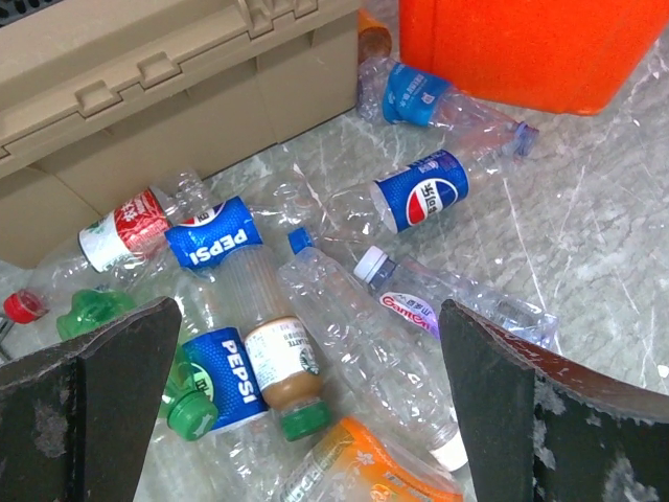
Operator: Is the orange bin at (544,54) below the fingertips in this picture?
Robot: No.
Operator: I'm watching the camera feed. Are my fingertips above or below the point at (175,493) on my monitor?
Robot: In the frame, the fingertips are above the point at (175,493).
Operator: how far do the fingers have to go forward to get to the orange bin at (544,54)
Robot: I'd say 0.34 m.
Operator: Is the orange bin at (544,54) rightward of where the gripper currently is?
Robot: Yes
